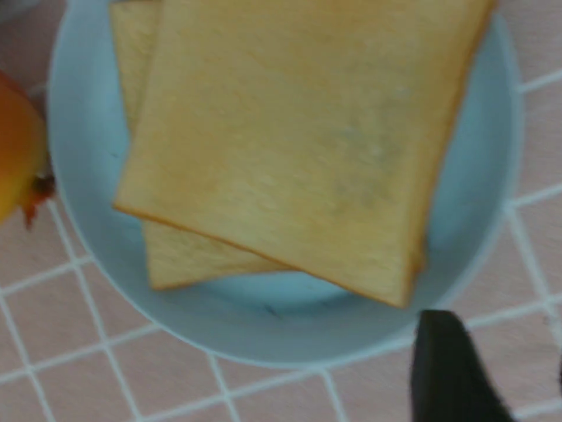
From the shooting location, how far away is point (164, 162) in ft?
0.62

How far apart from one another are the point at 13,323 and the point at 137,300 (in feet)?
0.31

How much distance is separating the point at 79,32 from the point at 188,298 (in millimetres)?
118

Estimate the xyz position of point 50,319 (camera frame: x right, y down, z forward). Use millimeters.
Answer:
(-115, 54, 270)

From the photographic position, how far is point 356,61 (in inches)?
6.58

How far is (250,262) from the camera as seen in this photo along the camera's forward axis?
21.5cm

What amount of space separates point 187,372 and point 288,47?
158 mm

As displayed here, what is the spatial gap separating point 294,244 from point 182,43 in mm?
79

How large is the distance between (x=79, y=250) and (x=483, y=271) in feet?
0.61

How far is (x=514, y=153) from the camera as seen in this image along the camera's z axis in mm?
189

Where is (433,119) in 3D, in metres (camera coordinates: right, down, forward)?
(0.049, -0.029, 0.167)

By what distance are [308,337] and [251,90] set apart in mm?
103

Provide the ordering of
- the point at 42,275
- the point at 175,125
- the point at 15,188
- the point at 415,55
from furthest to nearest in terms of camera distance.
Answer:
the point at 42,275 > the point at 15,188 > the point at 175,125 > the point at 415,55

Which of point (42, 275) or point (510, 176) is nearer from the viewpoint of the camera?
point (510, 176)

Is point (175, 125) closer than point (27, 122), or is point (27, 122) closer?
point (175, 125)

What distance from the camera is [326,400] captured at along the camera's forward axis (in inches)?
9.16

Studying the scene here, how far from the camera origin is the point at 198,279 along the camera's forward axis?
0.727ft

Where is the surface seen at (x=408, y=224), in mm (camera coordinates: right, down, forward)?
(42, 4, 173)

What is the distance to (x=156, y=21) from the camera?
8.19 inches

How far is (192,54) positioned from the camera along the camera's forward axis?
18.4cm

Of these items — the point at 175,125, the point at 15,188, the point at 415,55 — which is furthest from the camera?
the point at 15,188

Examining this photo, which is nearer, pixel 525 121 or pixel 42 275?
pixel 525 121

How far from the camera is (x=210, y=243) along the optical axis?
217 millimetres
